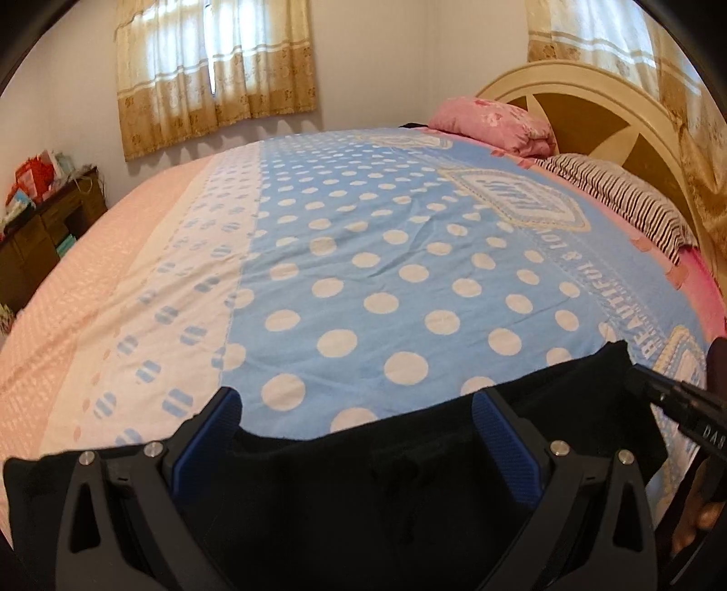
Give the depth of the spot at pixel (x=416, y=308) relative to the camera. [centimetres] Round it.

24cm or so.

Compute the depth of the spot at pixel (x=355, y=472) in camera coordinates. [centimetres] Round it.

Around 13cm.

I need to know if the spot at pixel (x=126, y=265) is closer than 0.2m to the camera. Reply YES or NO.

NO

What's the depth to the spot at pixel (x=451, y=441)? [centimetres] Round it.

That's 12cm.

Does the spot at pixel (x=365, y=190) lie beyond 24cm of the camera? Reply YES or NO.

YES

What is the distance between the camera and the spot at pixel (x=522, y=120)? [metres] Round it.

0.80m from the camera.

